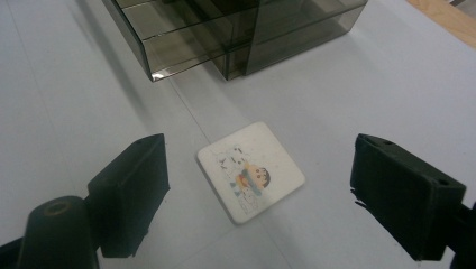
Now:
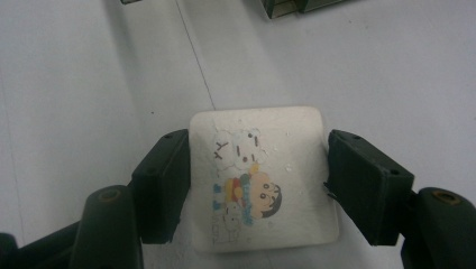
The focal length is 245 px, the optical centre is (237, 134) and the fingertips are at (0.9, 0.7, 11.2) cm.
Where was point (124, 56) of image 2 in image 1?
[140, 113]
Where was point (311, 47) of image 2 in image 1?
[254, 93]
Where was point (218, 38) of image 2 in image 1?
[198, 95]
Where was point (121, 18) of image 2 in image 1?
[134, 91]
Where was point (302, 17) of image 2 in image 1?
[245, 77]
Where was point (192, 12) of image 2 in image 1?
[179, 83]
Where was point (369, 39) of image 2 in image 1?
[285, 85]
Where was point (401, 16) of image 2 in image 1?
[299, 71]
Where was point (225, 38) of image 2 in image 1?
[202, 95]
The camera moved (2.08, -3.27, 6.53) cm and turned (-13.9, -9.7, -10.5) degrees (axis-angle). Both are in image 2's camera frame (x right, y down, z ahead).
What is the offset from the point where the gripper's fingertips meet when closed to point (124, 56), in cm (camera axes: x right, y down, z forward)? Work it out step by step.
Match in image 1: (140, 113)
Lens distortion: small
With the camera's turn undone = (140, 113) rotated by (13.9, 9.7, 10.5) degrees = (192, 39)
Shift in x = 192 - 124 = 68 px
Pixels from centre = 192 - 237 = -45 px
Depth = (focal length · move right - pixels from centre · move ahead) / shift = (245 · 2.08 - (-45) · 6.53) / 68 = (509.6 - (-293.85)) / 68 = 803.45 / 68 = 11.8 cm
Right of the camera = (x - centre x) · depth / focal length = (124 - 237) · 11.8 / 245 = -5.4 cm
Down from the camera = (y - centre y) · depth / focal length = (56 - 134) · 11.8 / 245 = -3.8 cm
Offset = (right, down, depth) - fingertips = (-5.4, -3.8, 11.8) - (0.9, 0.7, 11.2) = (-6.3, -4.5, 0.6) cm
Is that point where the fingertips would close? no
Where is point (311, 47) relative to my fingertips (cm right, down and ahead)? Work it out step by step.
Match in image 1: (254, 93)
Lens distortion: small
With the camera's turn undone = (254, 93) rotated by (13.9, 9.7, 10.5) degrees = (313, 34)
Shift in y = 34 - 47 = -13 px
Pixels from centre = 34 - 134 = -100 px
Depth = (focal length · move down - pixels from centre · move ahead) / shift = (245 · (-3.27) - (-100) · 6.53) / (-13) = (-801.15 - (-653)) / (-13) = -148.15 / (-13) = 11.4 cm
Right of the camera = (x - centre x) · depth / focal length = (311 - 237) · 11.4 / 245 = 3.4 cm
Down from the camera = (y - centre y) · depth / focal length = (47 - 134) · 11.4 / 245 = -4.0 cm
Offset = (right, down, depth) - fingertips = (3.4, -4.0, 11.4) - (0.9, 0.7, 11.2) = (2.5, -4.7, 0.2) cm
Is that point where the fingertips would close? no
